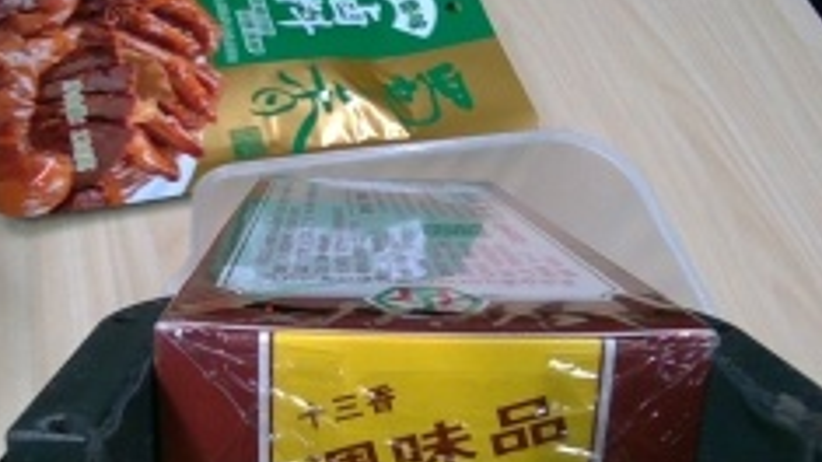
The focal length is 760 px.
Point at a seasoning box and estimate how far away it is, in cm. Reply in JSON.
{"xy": [424, 369], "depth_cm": 7.7}
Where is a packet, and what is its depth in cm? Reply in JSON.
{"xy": [281, 36], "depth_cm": 34.0}
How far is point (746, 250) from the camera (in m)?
0.331
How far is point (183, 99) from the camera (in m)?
0.317
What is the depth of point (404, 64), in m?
0.349
